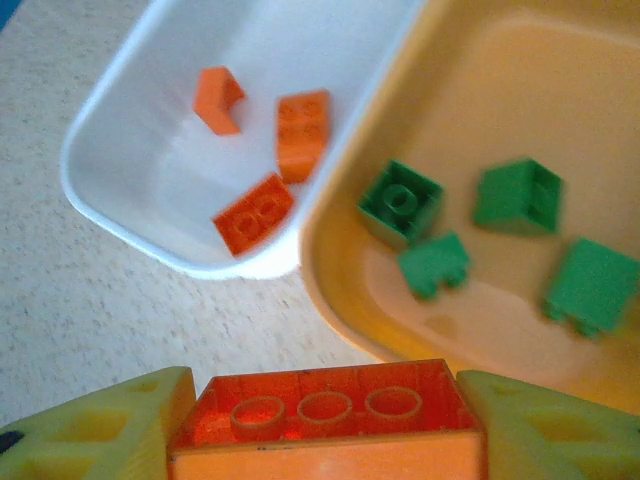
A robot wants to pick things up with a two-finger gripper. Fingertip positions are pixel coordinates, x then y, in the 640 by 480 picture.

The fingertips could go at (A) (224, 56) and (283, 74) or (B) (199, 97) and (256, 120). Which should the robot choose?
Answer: B

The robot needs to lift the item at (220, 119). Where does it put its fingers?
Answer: [[211, 145], [242, 74]]

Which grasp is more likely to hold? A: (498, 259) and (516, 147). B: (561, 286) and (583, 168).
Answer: A

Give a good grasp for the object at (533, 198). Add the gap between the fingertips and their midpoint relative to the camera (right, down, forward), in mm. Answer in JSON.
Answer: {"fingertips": [[502, 151], [517, 258]], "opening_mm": 61, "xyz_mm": [101, -22, 208]}

